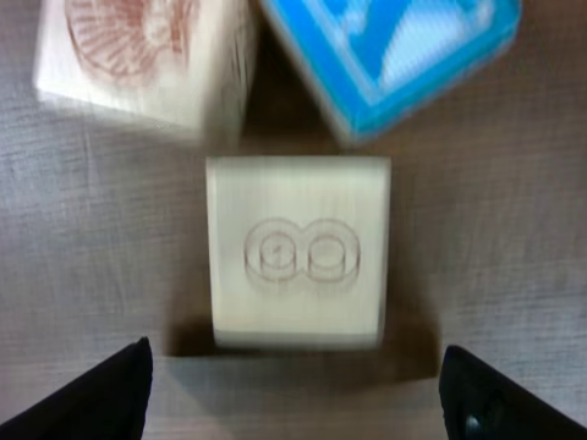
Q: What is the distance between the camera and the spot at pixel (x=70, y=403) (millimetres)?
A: roughly 64 mm
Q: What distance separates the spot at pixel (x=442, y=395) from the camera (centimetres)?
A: roughly 9.3 cm
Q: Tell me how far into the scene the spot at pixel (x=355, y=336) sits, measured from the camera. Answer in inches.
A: roughly 2.7 in
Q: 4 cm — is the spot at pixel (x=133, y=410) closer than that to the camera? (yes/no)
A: no
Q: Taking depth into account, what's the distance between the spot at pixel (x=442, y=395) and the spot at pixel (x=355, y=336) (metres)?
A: roughly 0.041 m
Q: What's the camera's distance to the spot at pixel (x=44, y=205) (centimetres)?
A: roughly 9.8 cm
